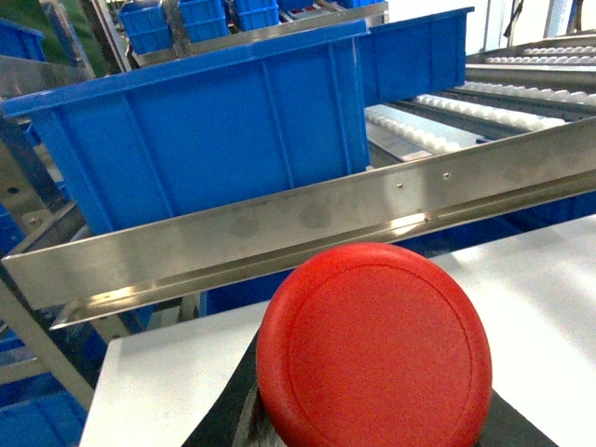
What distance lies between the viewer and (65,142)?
0.36 meters

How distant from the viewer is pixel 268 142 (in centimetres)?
39.4

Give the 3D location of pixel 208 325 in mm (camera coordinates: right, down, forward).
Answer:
(-132, 129, 513)

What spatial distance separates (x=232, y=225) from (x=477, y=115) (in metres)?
0.56

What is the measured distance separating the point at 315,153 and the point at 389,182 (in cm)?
9.3

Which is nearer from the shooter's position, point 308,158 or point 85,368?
point 308,158

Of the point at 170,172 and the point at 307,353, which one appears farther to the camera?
the point at 170,172

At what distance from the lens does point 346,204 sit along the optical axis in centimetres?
42.8

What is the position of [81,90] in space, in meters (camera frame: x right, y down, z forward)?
(-0.208, -0.132, 0.348)

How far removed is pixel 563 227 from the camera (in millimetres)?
573

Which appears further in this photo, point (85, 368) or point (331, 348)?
point (85, 368)

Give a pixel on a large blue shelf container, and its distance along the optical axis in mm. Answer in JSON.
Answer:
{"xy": [215, 130], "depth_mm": 381}

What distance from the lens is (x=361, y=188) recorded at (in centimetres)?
42.4

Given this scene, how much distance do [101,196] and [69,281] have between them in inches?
4.10

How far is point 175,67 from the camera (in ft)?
1.15

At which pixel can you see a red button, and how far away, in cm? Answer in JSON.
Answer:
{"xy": [372, 345], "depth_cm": 6.3}

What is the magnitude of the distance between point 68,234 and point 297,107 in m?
0.34

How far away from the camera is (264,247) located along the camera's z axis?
42.9 cm

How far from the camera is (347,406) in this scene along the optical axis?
6.0 centimetres
